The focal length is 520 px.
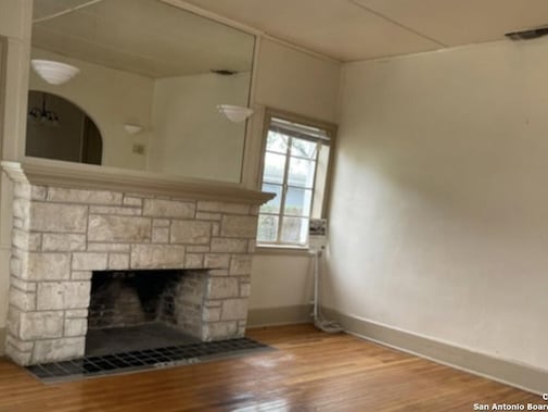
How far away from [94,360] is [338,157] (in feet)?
9.95

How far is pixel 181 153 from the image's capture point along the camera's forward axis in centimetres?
416

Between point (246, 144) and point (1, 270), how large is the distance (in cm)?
223

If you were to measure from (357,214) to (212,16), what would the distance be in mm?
2284

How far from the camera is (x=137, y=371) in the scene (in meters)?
3.47

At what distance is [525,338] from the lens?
3930mm

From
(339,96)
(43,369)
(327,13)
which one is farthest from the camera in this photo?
(339,96)

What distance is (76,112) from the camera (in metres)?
3.63

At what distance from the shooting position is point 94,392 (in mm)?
3040

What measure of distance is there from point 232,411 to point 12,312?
5.36ft

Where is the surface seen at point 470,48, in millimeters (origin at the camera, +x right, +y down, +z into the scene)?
(1634, -1310, 4361)

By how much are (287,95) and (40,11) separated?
7.45 ft

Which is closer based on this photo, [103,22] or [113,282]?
[103,22]

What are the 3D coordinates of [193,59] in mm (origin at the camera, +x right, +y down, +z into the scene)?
(-656, -1196, 4220)

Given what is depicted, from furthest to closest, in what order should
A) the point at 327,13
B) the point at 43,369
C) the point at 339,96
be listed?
the point at 339,96 → the point at 327,13 → the point at 43,369

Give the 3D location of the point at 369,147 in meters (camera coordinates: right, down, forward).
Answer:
(0.93, -0.57, 5.07)

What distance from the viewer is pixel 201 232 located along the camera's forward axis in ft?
13.7

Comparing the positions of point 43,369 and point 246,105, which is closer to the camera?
point 43,369

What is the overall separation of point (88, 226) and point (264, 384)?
1606 millimetres

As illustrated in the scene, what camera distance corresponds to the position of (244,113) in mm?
4370

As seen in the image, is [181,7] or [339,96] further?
[339,96]

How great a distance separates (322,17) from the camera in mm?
4038

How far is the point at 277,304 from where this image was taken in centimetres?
511
